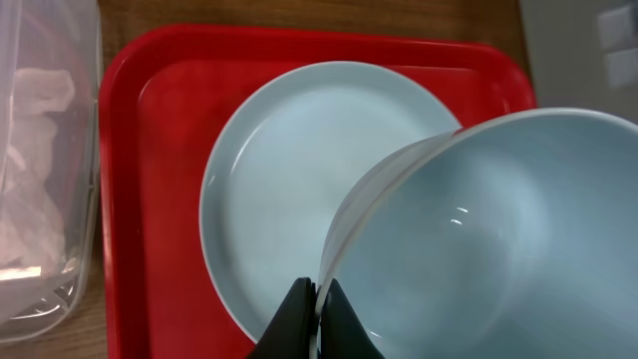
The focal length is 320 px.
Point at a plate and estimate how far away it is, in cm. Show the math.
Location: (280, 189)
Opposite edges: (208, 269), (391, 72)
Size in the image = sqrt((391 - 208)^2 + (269 - 72)^2) = 269 px
Physical size ≈ 16.1 cm
Depth = focal length * physical size / size in the image = 320 * 16.1 / 269 = 19.2 cm
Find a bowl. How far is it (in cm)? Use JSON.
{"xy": [478, 229], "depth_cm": 13.9}
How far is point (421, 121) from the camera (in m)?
0.22
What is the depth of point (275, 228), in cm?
19.0
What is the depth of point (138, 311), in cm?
16.3
